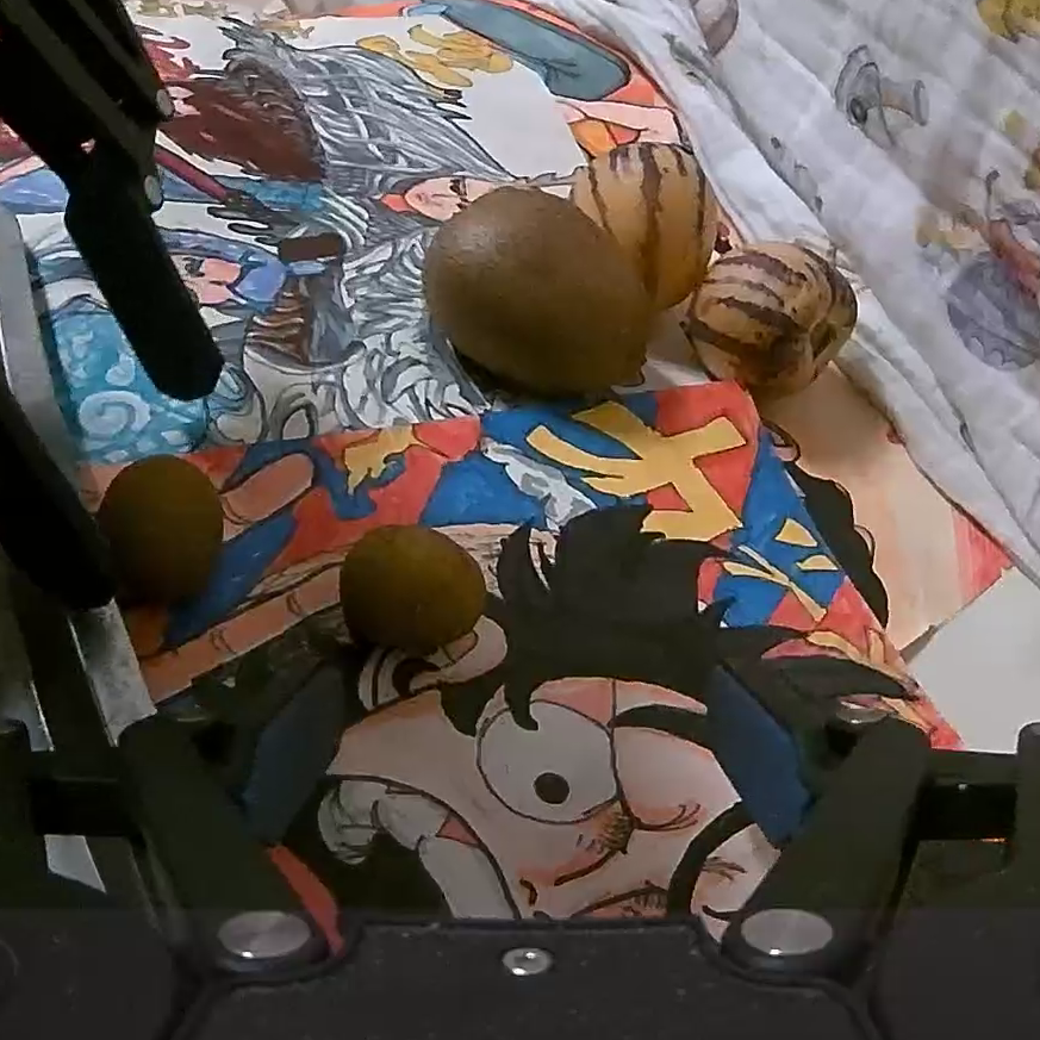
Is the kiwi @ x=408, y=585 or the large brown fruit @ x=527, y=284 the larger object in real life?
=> large brown fruit
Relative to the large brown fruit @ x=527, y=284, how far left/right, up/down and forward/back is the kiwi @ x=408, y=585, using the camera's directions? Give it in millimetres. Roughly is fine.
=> left: 23, then down: 71, then back: 57
